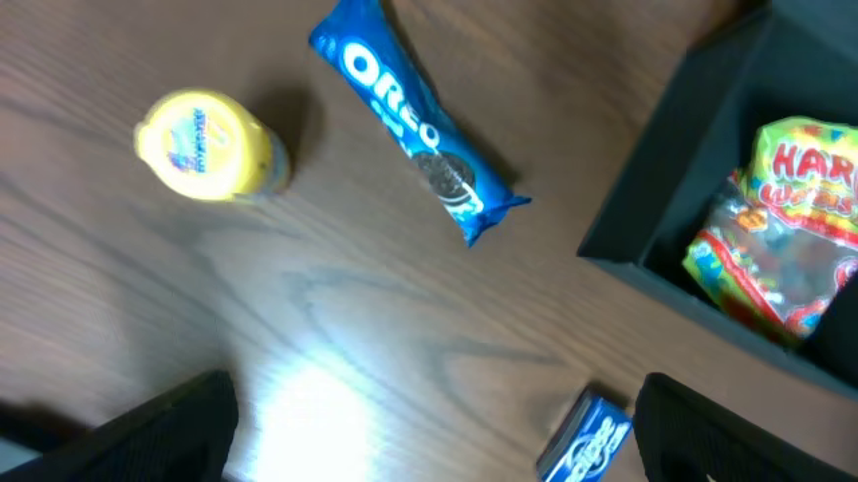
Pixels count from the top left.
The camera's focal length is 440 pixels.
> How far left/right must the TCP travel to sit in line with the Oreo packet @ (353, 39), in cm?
5.0 cm left
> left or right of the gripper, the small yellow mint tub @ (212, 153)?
left
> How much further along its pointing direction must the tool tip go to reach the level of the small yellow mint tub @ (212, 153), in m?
0.145 m
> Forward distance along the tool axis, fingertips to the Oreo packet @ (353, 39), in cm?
23.0 cm
